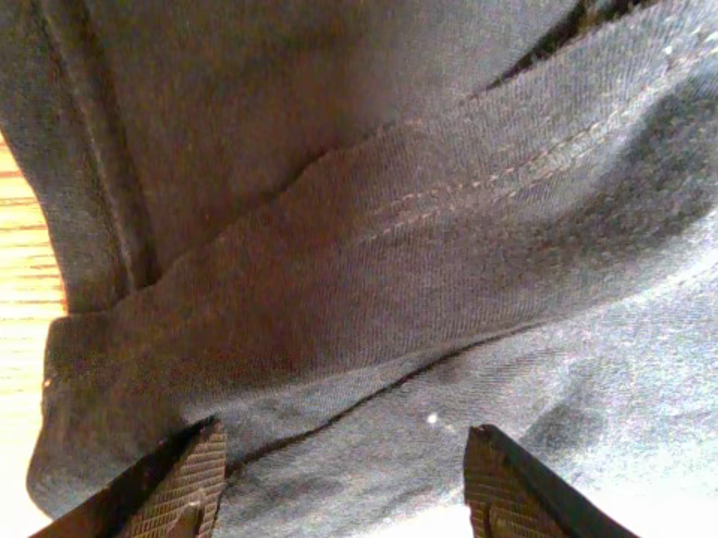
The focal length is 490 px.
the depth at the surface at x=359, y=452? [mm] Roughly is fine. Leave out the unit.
132
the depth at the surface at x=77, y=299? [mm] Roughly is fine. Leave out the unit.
105
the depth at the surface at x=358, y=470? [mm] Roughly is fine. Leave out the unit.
136
